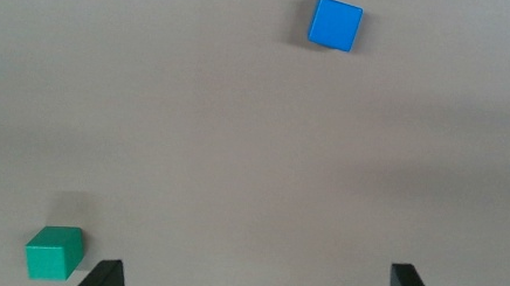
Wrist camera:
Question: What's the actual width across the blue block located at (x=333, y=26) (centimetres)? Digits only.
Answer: 5.0

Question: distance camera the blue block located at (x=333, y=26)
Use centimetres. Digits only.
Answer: 49.8

